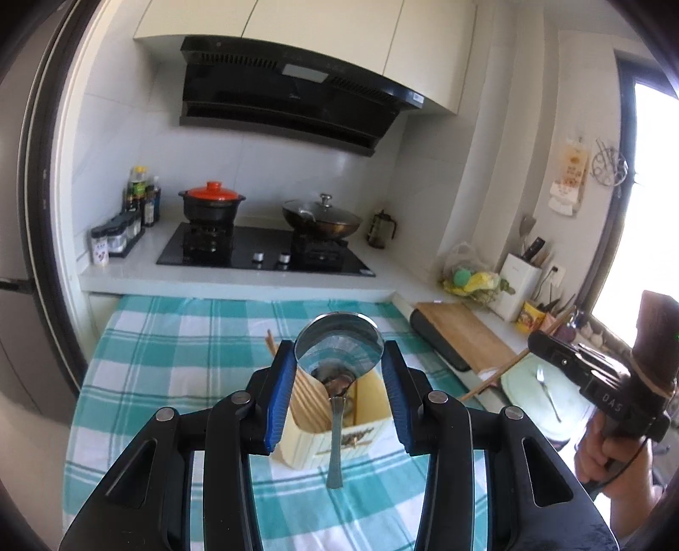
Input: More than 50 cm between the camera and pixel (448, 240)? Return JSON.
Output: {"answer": true}
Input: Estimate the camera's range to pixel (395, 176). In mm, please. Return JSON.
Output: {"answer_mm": 1271}
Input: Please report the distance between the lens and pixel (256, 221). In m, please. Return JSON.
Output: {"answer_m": 1.165}
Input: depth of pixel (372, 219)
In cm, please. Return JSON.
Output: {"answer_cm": 134.3}
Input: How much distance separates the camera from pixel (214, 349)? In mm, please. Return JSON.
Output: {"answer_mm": 514}
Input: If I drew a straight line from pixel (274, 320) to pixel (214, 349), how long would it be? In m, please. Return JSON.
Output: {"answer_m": 0.191}
